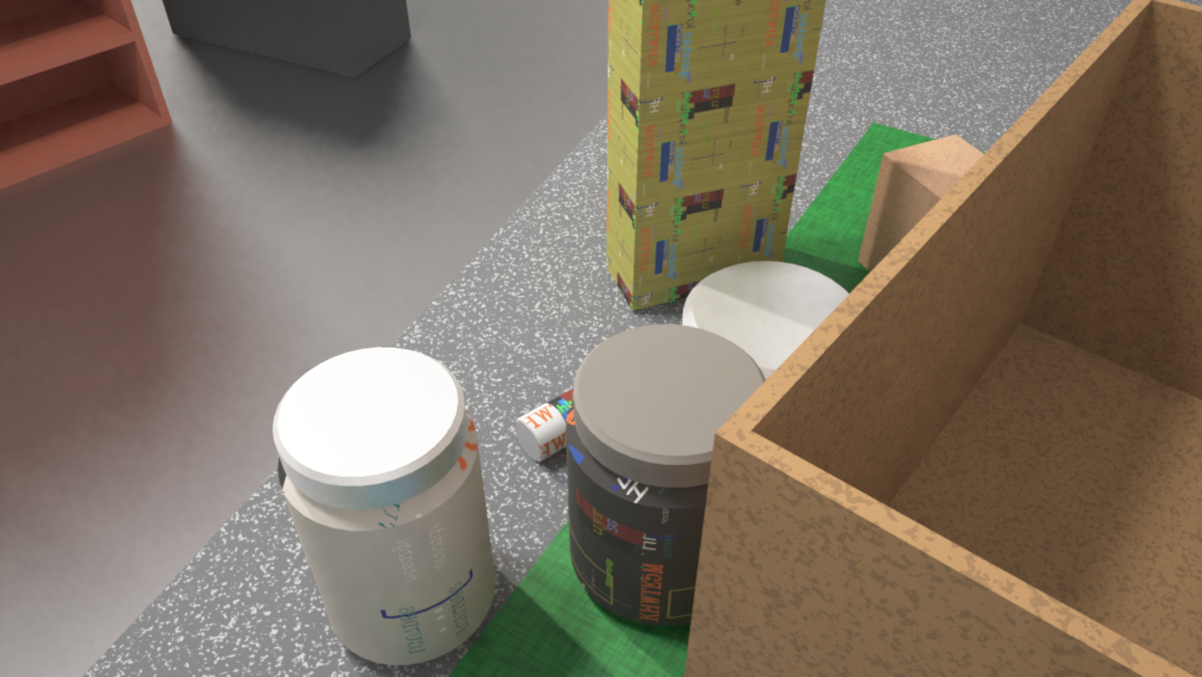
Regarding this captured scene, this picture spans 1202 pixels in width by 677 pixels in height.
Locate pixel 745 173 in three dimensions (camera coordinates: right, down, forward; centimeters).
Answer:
(7.0, -8.0, 45.3)

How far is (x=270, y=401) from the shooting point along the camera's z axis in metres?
1.304

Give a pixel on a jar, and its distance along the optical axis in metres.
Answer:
(648, 463), 0.290 metres

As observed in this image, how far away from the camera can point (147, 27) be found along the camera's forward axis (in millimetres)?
2196

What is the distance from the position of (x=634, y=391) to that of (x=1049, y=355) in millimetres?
257

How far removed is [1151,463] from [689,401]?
0.236 metres

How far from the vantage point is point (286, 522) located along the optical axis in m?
0.390

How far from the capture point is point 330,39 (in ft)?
6.457

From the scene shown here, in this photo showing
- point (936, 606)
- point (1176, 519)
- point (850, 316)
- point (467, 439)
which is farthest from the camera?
point (1176, 519)

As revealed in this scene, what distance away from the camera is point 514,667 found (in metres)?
0.340

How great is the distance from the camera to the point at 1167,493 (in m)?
0.396

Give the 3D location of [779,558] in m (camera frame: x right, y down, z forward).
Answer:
(0.039, 0.048, 0.206)

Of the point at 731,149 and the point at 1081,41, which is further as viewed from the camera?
the point at 1081,41

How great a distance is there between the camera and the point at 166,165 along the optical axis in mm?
1754

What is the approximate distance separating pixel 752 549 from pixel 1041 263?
0.300 m

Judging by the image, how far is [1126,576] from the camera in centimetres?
36.6

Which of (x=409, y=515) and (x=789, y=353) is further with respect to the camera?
(x=789, y=353)

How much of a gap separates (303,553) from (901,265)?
0.263 m
